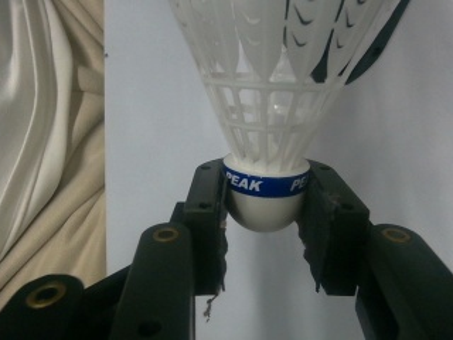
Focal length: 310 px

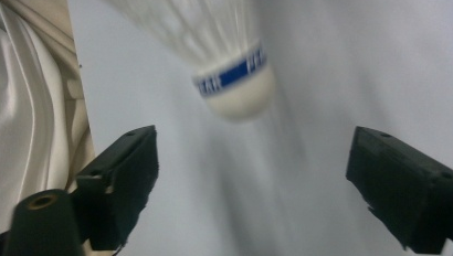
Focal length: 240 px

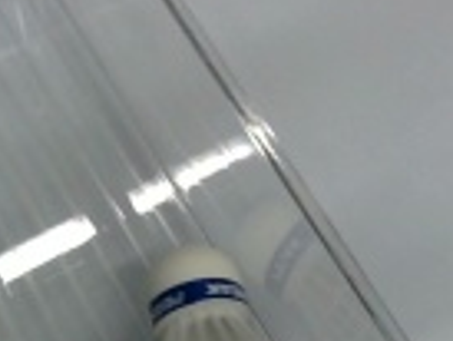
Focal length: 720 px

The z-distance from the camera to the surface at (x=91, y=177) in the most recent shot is 8.4 in.
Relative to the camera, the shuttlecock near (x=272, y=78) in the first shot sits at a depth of 2.3 in.
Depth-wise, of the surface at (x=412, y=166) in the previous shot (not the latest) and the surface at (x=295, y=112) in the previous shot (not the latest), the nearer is the surface at (x=412, y=166) in the previous shot (not the latest).
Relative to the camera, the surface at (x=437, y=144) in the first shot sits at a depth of 6.7 in.
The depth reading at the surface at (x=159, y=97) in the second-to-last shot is 6.5 in.
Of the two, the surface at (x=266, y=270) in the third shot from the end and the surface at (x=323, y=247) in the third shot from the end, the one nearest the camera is the surface at (x=323, y=247) in the third shot from the end.
